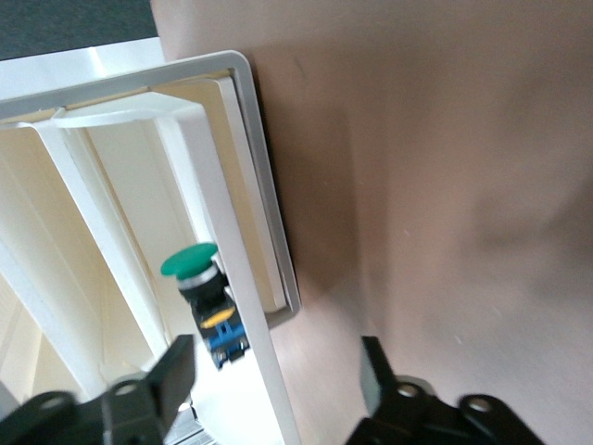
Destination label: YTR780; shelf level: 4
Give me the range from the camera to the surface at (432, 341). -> Somewhere near 200 mm.
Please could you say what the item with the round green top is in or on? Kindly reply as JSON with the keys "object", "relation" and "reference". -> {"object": "item with the round green top", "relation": "in", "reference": "white bin with a grey rim"}
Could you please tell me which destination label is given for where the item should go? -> The destination label is YTR780.
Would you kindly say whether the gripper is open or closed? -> It is open.
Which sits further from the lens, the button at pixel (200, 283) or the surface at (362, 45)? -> The button at pixel (200, 283), I'd say.
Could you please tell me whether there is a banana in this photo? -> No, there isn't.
